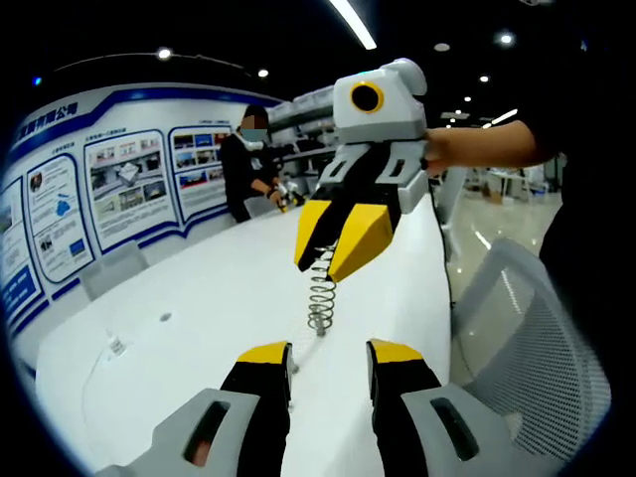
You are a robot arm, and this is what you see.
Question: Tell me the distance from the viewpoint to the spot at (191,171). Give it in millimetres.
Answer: The depth is 1936 millimetres.

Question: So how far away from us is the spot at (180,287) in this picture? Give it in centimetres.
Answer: That's 55.6 centimetres.

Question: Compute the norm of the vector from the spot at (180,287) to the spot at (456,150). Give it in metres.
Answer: ~0.760 metres

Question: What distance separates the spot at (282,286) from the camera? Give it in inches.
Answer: Close to 19.8 inches.

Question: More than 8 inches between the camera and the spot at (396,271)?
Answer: yep

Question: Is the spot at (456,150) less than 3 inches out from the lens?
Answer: nope

